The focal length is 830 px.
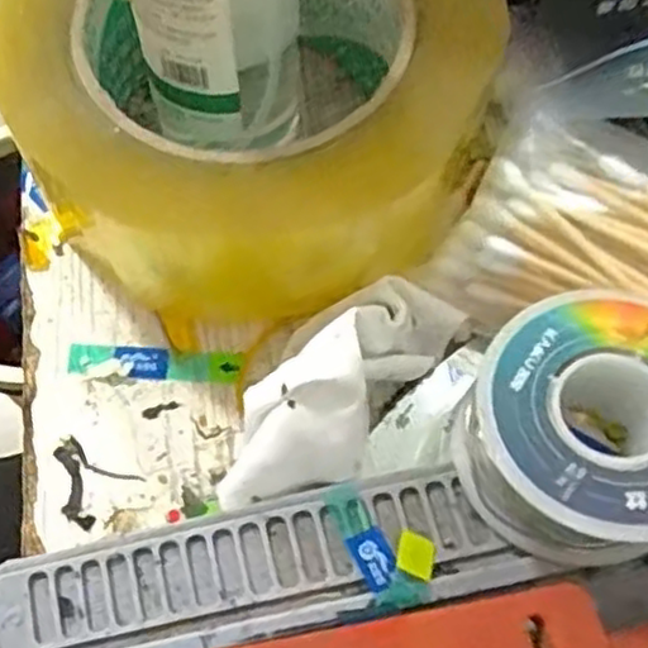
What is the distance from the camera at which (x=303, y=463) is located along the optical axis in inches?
7.86

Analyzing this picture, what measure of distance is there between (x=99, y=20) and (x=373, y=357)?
0.373 feet

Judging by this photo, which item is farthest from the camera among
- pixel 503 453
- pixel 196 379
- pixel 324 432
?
pixel 196 379

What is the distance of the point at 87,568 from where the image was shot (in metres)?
0.191

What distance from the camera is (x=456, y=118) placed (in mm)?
198

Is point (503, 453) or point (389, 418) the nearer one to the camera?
point (503, 453)

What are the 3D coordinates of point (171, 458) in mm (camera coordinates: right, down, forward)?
(-39, 35, 209)

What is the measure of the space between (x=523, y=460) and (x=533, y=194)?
0.069 meters

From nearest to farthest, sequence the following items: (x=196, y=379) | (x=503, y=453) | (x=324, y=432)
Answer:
(x=503, y=453), (x=324, y=432), (x=196, y=379)

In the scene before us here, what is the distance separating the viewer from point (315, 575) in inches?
7.60

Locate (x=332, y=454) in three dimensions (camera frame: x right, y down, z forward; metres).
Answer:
(0.002, 0.032, 0.201)

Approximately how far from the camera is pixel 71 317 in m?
0.222

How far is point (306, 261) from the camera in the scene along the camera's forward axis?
8.24 inches

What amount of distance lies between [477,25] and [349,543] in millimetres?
127

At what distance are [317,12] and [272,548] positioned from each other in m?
0.151

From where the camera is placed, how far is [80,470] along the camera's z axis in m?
0.205

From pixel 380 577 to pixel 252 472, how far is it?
0.125ft

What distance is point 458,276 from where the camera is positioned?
21.8cm

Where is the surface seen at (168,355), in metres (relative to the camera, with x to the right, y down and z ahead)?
(-0.042, 0.008, 0.220)

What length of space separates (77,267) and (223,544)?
89 mm

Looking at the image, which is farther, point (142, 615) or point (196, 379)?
point (196, 379)

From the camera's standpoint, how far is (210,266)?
0.699 ft

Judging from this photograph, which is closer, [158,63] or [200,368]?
[158,63]
